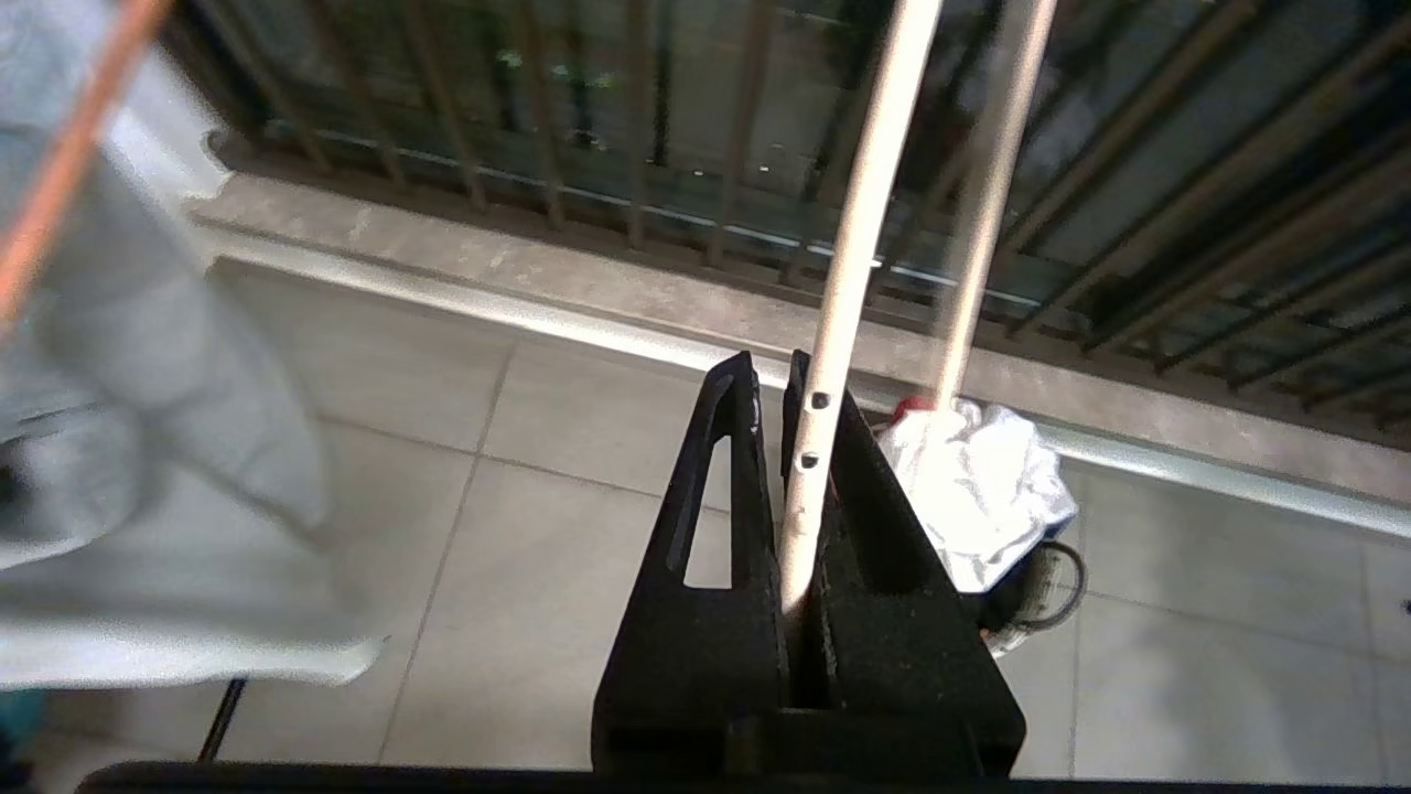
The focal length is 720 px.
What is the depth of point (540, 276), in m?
1.19
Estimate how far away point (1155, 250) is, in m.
0.93
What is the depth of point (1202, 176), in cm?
75.5
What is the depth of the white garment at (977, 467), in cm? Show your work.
Actual size ~ 22.5 cm
Opposite edges: (947, 411), (1024, 554)
Apparent size = sqrt((1024 - 947)**2 + (554 - 411)**2) = 162 px
Depth = focal length * actual size / apparent size = 720 * 22.5 / 162 = 100.0 cm
